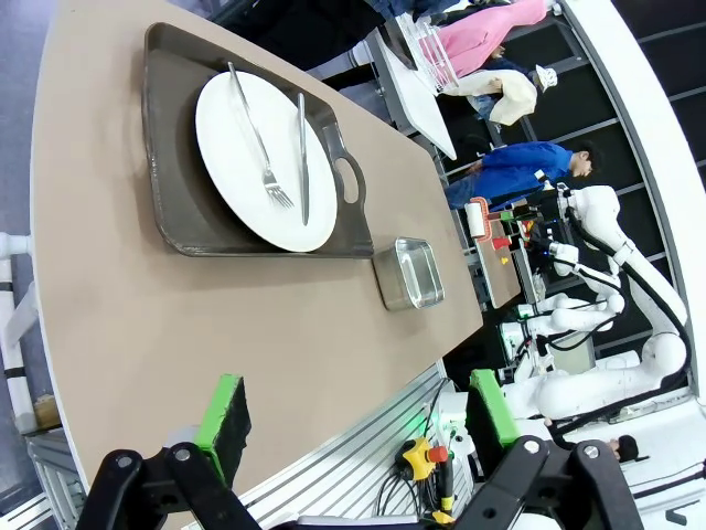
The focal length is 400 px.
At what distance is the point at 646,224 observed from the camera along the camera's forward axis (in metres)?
3.699

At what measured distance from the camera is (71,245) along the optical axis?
0.260 m

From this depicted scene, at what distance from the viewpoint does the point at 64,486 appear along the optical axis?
69.3 cm

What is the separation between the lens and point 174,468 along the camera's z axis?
93mm

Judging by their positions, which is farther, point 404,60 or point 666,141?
point 666,141

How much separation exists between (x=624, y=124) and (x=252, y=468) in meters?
4.972

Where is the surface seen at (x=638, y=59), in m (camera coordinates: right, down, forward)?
(3.359, -2.489, 3.367)

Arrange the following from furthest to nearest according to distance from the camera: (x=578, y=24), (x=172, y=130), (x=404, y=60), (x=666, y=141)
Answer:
(x=578, y=24), (x=666, y=141), (x=404, y=60), (x=172, y=130)

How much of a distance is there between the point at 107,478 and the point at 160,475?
16 mm

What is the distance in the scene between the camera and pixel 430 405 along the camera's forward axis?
106.0 centimetres

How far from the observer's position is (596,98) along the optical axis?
382.9 cm

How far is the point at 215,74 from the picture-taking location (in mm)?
453

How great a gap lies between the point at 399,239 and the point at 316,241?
20.6cm

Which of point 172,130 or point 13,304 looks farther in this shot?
point 13,304

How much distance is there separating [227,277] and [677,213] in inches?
189.41

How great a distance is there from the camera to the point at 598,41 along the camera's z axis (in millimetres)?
3600

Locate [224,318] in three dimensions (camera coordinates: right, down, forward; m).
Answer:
(-0.126, 0.047, 0.380)

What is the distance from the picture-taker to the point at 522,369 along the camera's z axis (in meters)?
2.189

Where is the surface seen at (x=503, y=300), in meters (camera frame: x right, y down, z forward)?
(0.894, 0.176, 2.253)

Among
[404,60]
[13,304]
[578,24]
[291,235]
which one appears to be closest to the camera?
[291,235]

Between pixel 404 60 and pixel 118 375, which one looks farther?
pixel 404 60

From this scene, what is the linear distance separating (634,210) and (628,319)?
1321mm

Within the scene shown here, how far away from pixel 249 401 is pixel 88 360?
168 mm
